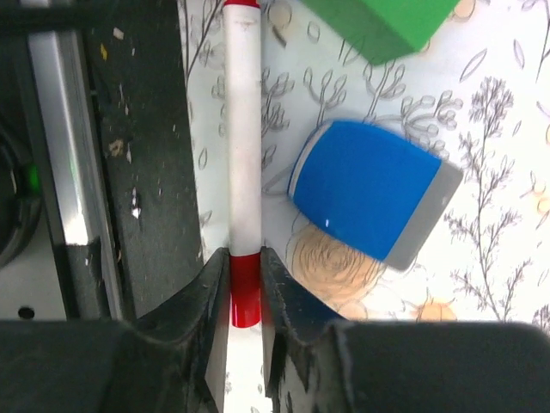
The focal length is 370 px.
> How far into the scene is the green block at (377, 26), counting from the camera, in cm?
11.3
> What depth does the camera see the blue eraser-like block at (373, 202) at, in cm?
13.1
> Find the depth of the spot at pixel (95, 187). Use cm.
14.4
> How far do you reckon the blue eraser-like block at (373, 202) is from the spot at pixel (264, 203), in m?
0.042
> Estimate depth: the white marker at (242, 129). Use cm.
12.4
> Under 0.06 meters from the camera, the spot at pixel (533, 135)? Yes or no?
no
